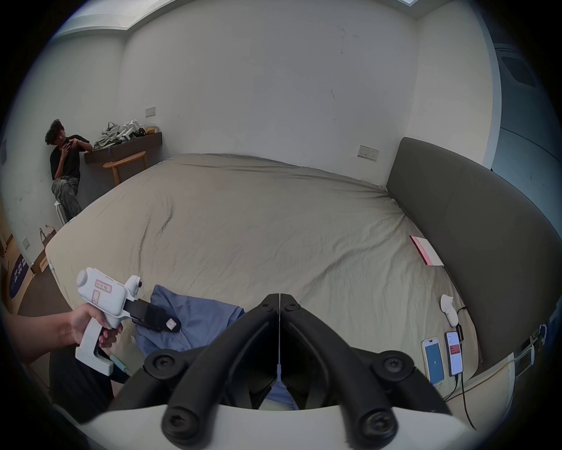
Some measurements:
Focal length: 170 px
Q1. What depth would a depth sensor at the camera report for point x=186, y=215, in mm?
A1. Around 606 mm.

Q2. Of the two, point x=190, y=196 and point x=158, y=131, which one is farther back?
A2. Point x=158, y=131 is deeper.

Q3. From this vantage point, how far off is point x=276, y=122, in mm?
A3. 1173 mm or so.

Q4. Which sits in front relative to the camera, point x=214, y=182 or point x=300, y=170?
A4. Pretty sure it's point x=214, y=182.

